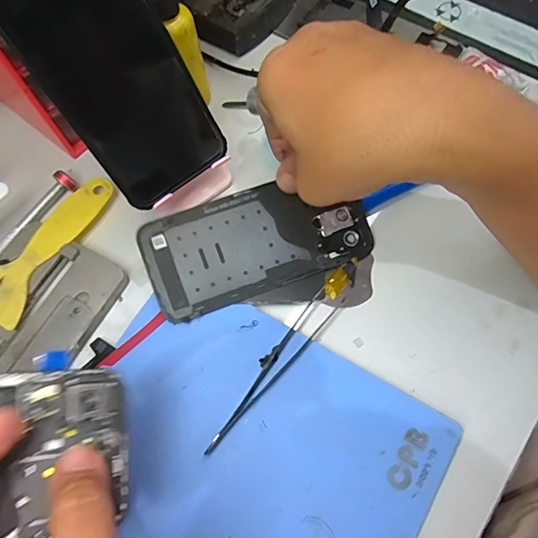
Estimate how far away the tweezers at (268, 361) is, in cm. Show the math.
Opposite edges: (355, 267), (204, 451)
Physical size parallel to the image plane ≈ 15.7 cm
Apparent size = √((355 − 204)² + (451 − 267)²) = 238 px
Focal length ≈ 440 px
Depth = focal length × physical size ÷ apparent size = 440 × 15.7 ÷ 238 = 29.0 cm
